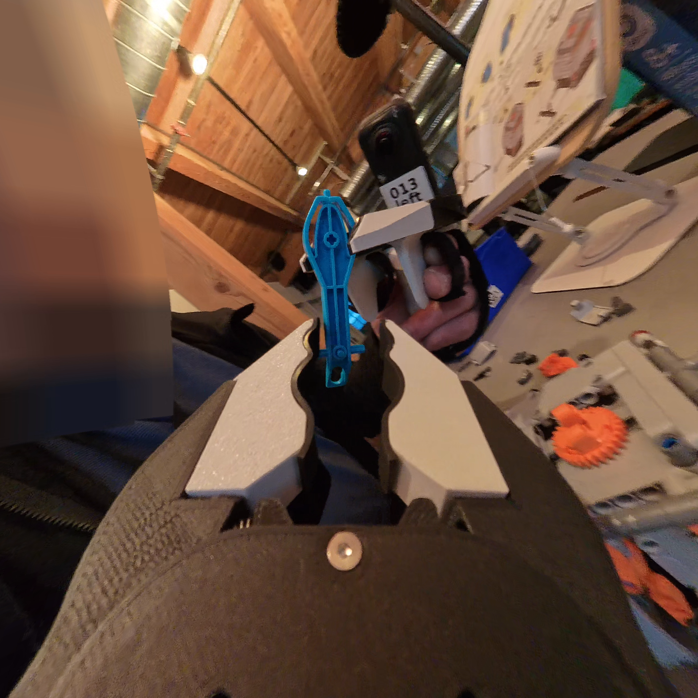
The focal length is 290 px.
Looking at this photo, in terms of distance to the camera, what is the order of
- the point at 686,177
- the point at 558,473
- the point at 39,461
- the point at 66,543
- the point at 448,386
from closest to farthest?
the point at 558,473
the point at 448,386
the point at 66,543
the point at 39,461
the point at 686,177

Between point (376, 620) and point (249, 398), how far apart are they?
0.060 metres

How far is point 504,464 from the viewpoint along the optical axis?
68mm

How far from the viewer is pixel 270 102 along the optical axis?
312.3cm

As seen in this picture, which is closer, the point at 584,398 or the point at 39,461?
the point at 584,398

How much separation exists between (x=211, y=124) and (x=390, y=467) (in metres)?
3.674

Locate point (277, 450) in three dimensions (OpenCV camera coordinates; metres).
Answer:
(-0.017, 0.024, 0.071)

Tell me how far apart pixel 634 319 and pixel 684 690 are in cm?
28.0

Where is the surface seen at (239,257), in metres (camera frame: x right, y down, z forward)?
(-1.735, -1.452, 4.650)

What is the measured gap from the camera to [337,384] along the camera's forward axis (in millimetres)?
139

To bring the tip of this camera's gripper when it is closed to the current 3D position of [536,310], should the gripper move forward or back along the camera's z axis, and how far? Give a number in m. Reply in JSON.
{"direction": "forward", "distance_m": 0.326}

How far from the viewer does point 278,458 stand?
68 millimetres

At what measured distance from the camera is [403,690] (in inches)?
1.44

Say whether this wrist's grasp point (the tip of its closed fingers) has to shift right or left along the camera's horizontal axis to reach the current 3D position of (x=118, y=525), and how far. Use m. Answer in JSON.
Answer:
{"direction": "left", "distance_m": 0.045}

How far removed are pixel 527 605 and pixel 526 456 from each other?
3.3cm

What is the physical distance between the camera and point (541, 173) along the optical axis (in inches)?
13.36

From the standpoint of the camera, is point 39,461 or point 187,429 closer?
point 187,429

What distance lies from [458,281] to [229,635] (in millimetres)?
204

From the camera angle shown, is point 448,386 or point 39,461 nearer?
point 448,386

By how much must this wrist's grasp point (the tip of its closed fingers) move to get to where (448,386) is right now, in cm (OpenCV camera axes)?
(3.0, 2.7, -6.2)

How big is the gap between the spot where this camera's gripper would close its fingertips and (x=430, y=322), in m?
0.102

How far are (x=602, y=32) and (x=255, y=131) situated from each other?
3877 mm

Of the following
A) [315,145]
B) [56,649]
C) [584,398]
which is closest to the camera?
[56,649]

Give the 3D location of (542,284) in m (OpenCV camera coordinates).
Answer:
(0.344, -0.115, 0.519)

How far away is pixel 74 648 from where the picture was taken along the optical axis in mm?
42

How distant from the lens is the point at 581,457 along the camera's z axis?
0.119 m

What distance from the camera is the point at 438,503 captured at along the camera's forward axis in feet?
0.209
